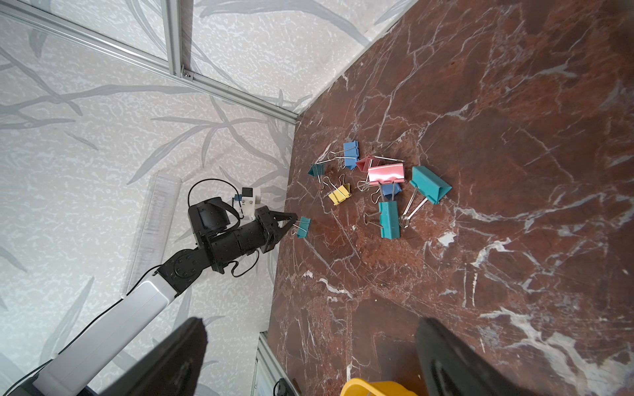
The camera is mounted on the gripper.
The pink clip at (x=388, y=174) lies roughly 28 cm from the fingertips.
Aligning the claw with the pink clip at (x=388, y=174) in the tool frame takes 12 cm right and 3 cm down.
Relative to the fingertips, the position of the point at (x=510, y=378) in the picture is lower.
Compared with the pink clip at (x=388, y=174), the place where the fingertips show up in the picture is lower.
